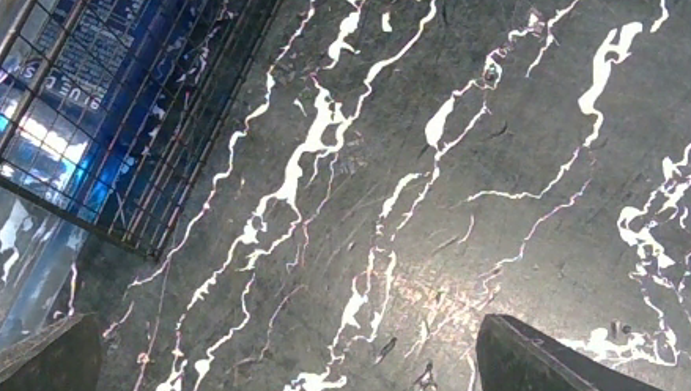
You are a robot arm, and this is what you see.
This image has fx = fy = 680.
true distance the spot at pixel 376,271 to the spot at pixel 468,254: 1.7 inches
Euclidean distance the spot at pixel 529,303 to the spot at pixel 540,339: 7.7 inches
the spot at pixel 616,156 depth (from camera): 12.9 inches
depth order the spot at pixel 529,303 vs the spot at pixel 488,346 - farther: The spot at pixel 529,303
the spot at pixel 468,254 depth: 12.7 inches
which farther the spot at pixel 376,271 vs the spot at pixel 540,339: The spot at pixel 376,271
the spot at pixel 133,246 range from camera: 12.7 inches
